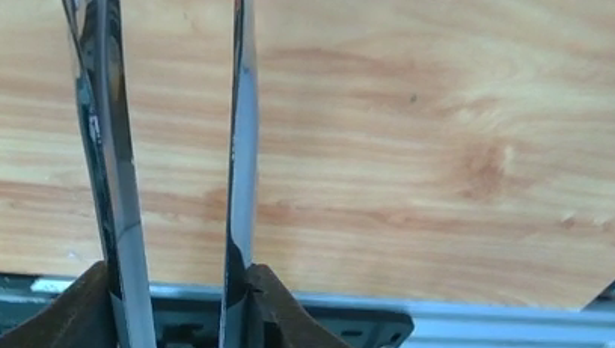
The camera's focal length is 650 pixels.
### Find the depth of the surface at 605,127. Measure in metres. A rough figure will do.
0.36

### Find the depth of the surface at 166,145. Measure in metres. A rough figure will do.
0.30

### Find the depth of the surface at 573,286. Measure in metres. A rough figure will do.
0.48

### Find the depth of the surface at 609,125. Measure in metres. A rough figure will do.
0.36

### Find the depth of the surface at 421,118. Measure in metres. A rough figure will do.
0.33

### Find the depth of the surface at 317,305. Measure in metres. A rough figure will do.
0.43

